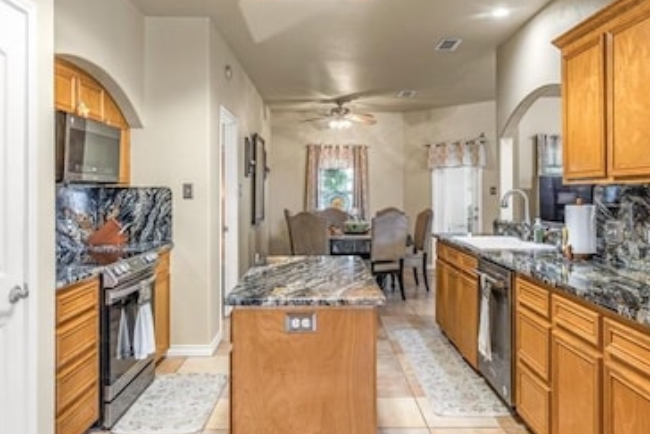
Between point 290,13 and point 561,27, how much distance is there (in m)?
1.95

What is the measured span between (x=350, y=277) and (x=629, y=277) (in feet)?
4.12

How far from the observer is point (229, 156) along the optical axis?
5027mm

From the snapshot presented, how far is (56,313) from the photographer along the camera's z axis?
2.37 m

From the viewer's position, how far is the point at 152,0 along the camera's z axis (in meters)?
3.57

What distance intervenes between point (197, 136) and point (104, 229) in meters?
0.96

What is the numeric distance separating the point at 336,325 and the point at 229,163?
337cm

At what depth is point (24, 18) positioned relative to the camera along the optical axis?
1.97 m

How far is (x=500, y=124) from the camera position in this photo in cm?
468

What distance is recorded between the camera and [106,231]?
12.4 feet

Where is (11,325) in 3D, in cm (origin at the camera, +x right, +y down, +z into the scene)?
(-116, 40, 197)

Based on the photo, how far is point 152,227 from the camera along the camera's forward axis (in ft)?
13.1

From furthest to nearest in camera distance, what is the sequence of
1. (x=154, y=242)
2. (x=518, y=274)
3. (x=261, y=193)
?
1. (x=261, y=193)
2. (x=154, y=242)
3. (x=518, y=274)

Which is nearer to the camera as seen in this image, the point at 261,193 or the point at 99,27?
the point at 99,27

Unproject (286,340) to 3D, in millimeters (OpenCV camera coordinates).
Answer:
(-142, 451, 1964)

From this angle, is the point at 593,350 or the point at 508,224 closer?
the point at 593,350

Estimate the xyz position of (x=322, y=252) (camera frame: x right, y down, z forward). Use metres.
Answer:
(-0.03, 0.41, 6.29)

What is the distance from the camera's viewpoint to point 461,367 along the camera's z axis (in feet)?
12.5

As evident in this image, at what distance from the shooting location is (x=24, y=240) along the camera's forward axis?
6.60ft

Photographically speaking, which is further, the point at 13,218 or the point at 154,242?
the point at 154,242

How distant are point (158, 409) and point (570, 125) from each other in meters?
2.86

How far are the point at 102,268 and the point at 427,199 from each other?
258 inches

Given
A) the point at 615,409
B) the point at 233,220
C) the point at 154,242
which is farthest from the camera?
the point at 233,220
